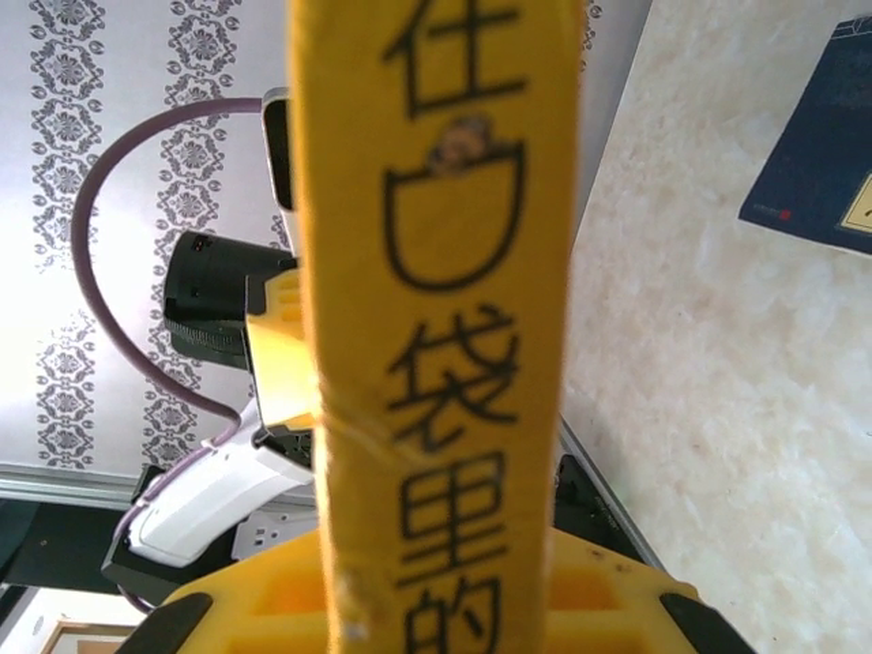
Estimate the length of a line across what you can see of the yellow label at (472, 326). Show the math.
True span ≈ 2.2 cm
Edge pixels: (307, 326), (563, 326)
Apparent span = 563 - 307 = 256 px
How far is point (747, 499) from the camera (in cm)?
34.9
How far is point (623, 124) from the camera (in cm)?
60.5
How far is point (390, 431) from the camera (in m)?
0.05
